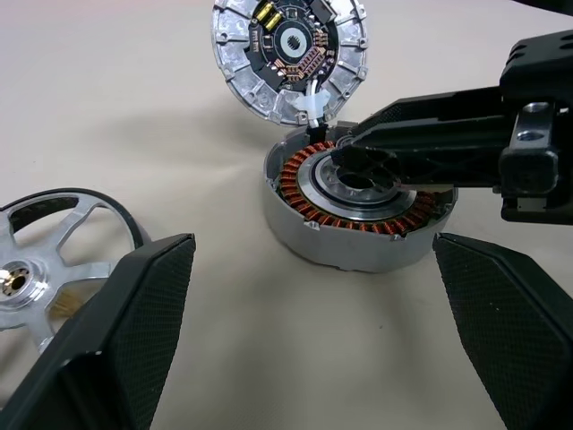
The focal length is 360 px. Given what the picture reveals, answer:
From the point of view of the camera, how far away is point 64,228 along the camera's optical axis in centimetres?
13.0

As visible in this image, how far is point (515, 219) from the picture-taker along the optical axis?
0.363 ft

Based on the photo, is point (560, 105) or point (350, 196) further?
point (350, 196)

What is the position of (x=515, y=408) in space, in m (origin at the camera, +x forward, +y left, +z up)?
(0.068, -0.045, -0.037)

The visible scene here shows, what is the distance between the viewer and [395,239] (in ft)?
0.464

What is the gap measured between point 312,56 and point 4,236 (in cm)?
16.8

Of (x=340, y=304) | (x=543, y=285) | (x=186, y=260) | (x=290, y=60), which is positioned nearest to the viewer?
(x=543, y=285)

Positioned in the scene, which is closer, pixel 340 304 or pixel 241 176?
pixel 340 304

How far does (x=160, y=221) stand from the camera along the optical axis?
173 mm

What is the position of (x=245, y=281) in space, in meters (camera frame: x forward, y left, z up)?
(0.153, 0.017, -0.028)

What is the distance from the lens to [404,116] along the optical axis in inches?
5.92

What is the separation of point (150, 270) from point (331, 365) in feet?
0.273

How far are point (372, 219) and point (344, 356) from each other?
0.059 metres

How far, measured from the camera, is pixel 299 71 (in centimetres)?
19.7

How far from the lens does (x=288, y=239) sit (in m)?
0.162

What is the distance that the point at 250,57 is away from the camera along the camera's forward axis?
0.606ft

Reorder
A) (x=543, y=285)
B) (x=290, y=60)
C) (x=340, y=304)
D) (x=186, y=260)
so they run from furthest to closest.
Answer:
(x=290, y=60)
(x=340, y=304)
(x=186, y=260)
(x=543, y=285)

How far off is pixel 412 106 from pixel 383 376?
0.355 feet

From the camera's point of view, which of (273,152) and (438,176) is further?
(273,152)

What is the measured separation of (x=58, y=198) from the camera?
5.54 inches

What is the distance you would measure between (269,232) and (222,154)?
0.229 ft

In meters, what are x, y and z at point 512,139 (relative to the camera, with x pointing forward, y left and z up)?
(0.097, -0.064, 0.022)

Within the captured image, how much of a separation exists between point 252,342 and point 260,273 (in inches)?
1.31
